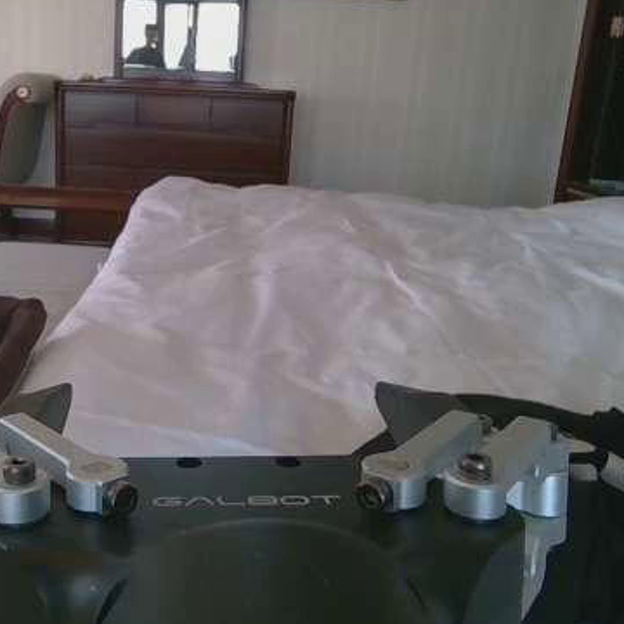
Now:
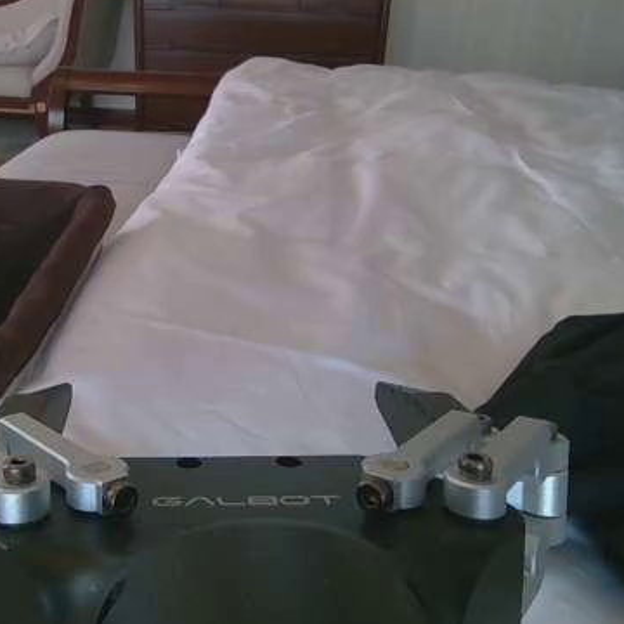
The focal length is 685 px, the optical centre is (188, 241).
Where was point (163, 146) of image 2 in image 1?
[82, 257]
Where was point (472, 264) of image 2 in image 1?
[347, 362]
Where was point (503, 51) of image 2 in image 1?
[393, 169]
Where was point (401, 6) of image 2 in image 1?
[301, 128]
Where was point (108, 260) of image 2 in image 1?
[41, 363]
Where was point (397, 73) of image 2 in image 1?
[295, 193]
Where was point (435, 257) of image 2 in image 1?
[318, 356]
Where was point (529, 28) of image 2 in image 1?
[414, 150]
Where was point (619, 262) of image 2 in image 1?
[463, 358]
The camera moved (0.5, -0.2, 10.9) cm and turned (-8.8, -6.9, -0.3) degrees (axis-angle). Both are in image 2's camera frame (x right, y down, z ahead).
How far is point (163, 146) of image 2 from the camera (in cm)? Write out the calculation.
Match in image 1: (82, 257)
Lens distortion: small
With the camera's turn undone = (82, 257) rotated by (8.8, 6.9, 0.3) degrees = (165, 151)
Shift in y = 151 − 146 = 5 px, too small to triangulate
Depth ≈ 158.3 cm
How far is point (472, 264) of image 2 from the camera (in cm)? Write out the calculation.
Match in image 1: (347, 362)
Lens distortion: small
With the camera's turn undone = (347, 362) rotated by (8.8, 6.9, 0.3) degrees = (433, 259)
Shift in x = 433 − 472 = -39 px
Pixels from centre = 433 − 188 = 245 px
Depth = (focal length × move right − pixels from centre × move ahead) / shift = (685 × 0.5 − 245 × 10.9) / (-39) = (342.5 − 2670.5) / (-39) = -2328 / (-39) = 59.7 cm
